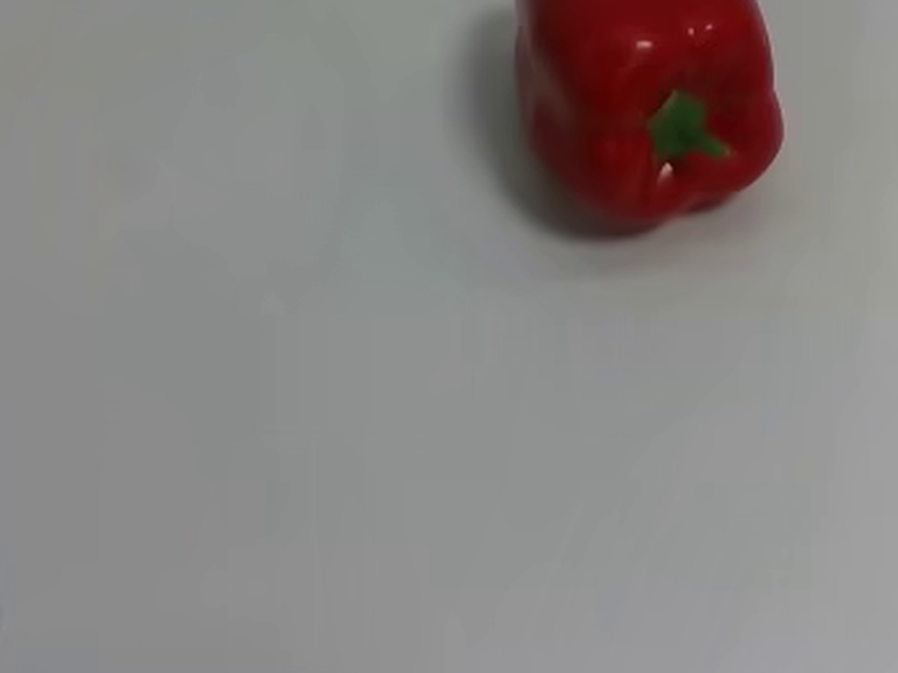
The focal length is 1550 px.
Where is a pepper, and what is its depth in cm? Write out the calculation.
Position in the image: (648, 76)
Edge pixels: (520, 101), (769, 51)
Apparent size = √((769 − 520)² + (101 − 51)²) = 254 px
True size ≈ 7.3 cm
Distance = focal length × true size ÷ apparent size = 1550 × 7.3 ÷ 254 = 44.5 cm
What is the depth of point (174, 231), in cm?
45.9
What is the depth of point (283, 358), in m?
0.432
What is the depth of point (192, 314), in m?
0.441
